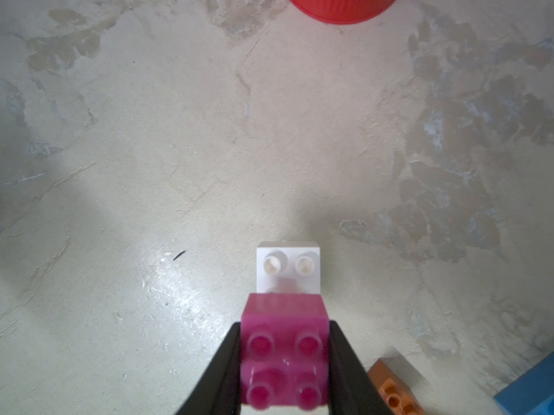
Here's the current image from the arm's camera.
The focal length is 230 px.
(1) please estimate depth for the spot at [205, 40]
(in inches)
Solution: Looks like 7.1 in.
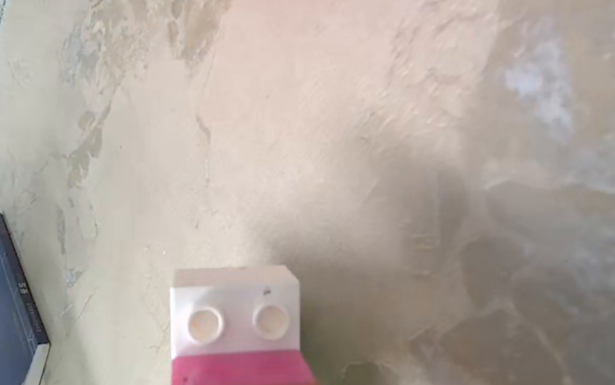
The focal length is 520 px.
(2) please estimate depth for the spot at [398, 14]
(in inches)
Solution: Looks like 6.6 in.
